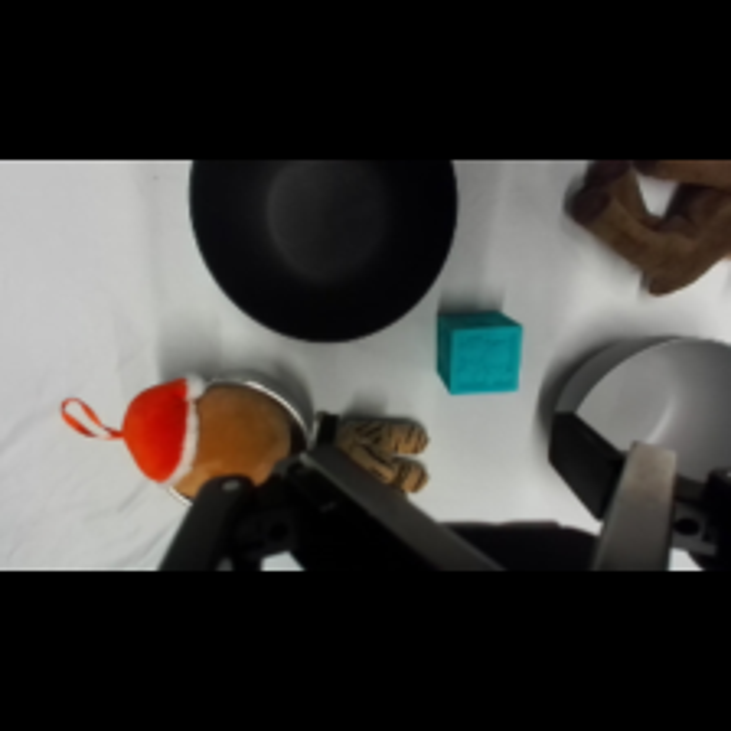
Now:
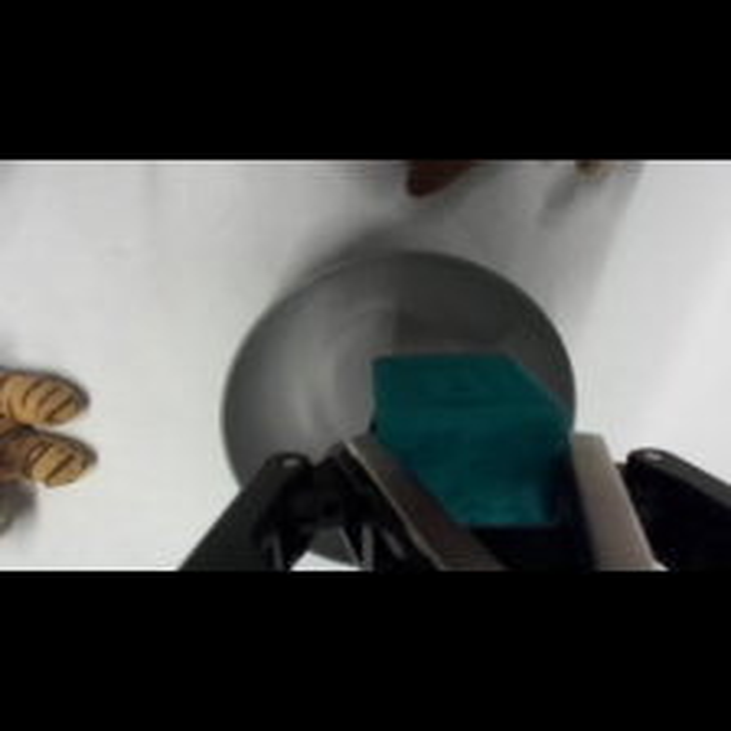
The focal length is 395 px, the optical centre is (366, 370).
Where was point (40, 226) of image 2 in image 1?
[416, 334]
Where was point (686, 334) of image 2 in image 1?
out of view
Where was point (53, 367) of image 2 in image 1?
[407, 416]
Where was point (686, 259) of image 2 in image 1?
out of view
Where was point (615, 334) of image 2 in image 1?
out of view
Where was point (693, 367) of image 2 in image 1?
out of view
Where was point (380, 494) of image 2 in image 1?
on the gripper
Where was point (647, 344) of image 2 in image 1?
out of view
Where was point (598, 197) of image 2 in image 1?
out of view
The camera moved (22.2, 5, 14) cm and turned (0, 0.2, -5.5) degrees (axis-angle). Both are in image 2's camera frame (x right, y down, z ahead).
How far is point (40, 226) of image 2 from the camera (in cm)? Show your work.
Same point in image 1: (416, 334)
Lens distortion: small
Corrected for the turn = (416, 334) rotated by (0, -0.2, 5.5) degrees = (418, 339)
Disparity in x = 418 − 40 = 378 px
Pixels from centre = 418 − 366 = 52 px
Depth = (focal length × move right − pixels from centre × move ahead) / disparity = (395 × 22.2 − 52 × 14) / 378 = (8769 − 728) / 378 = 8041 / 378 = 21.3 cm
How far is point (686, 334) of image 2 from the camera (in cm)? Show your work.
Same point in image 1: out of view, so can't triangulate
Depth by eye ≈ 24.2 cm
